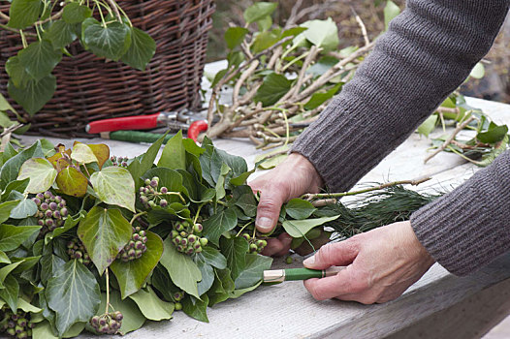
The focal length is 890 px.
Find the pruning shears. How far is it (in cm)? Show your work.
Pixel: (149, 123)
Opposite edges: (85, 130), (207, 122)
Size in the image = sqrt((207 - 85)**2 + (130 - 122)**2) = 122 px
Actual size ~ 20.9 cm
Distance from the camera = focal length * actual size / size in the image = 890 * 20.9 / 122 = 152.5 cm
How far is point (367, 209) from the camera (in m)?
1.140
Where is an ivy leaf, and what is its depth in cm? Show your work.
Pixel: (73, 295)
Opposite edges: (64, 332), (78, 261)
Size in the image = sqrt((78 - 64)**2 + (332 - 261)**2) = 72 px
Actual size ~ 7.7 cm
Distance from the camera = focal length * actual size / size in the image = 890 * 7.7 / 72 = 95.2 cm
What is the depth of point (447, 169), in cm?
140.7
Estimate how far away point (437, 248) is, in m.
1.007
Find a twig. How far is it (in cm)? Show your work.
Pixel: (365, 190)
Opposite edges: (302, 198), (430, 178)
Size in the image = sqrt((430 - 302)**2 + (198 - 178)**2) = 130 px
Actual size ~ 16.8 cm
Distance from the camera = focal length * actual size / size in the image = 890 * 16.8 / 130 = 115.0 cm
